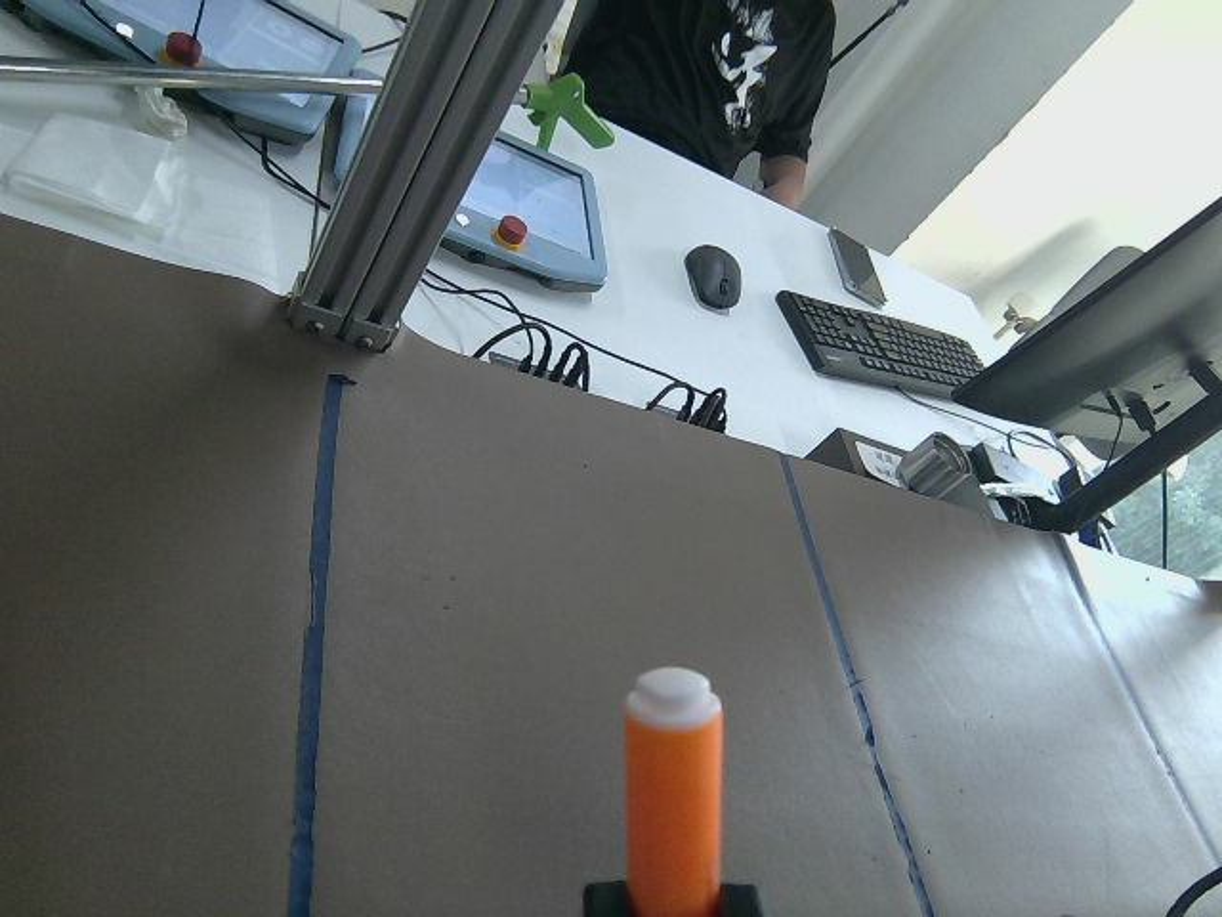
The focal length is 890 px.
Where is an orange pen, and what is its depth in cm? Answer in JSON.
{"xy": [673, 721], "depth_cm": 14.2}
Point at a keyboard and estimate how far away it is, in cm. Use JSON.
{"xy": [860, 344], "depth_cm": 123.4}
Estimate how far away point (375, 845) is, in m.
0.412
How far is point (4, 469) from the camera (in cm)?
42.6
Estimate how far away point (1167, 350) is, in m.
0.991
